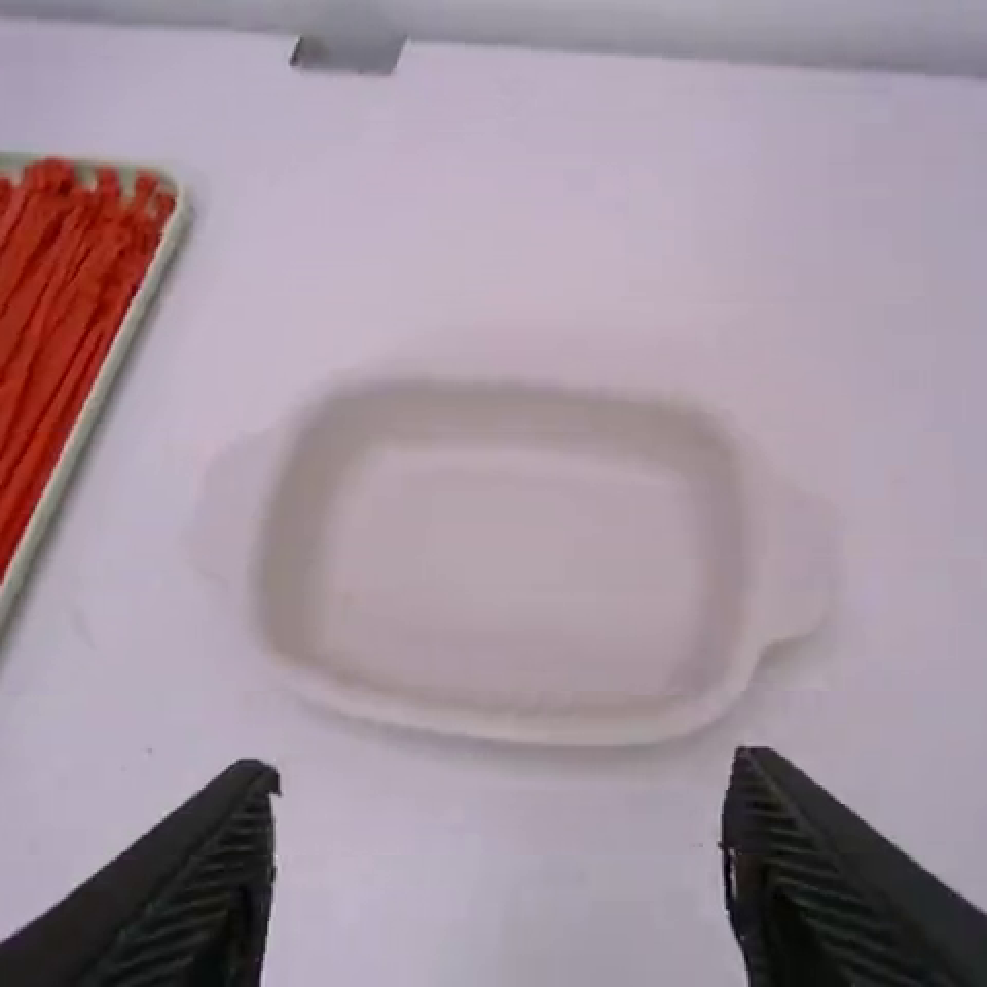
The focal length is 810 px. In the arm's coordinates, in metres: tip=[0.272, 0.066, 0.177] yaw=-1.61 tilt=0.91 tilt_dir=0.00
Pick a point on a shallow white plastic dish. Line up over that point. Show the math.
Shallow white plastic dish: at (519, 564)
Where the gripper would land: (545, 866)
Error right in the image ≈ -0.008 m
Error up in the image ≈ 0.115 m
Image right, in the arm's axes = (cos(yaw), sin(yaw)) = (cos(-1.61), sin(-1.61)) = (-0.039, -0.999)
Image up, in the arm's axes = (-sin(yaw), cos(yaw)) = (0.999, -0.039)
Move = error right · image right + error up · image up = -0.008 · (-0.039, -0.999) + 0.115 · (0.999, -0.039) = (0.115, 0.004) m
New position = tip + move = (0.272, 0.066) + (0.115, 0.004) = (0.387, 0.070) m
Length of the move = √(0.115² + 0.004²) = 0.115 m
Lined up before moving (within 0.02 m)? 0.115 ≥ 0.02, so no
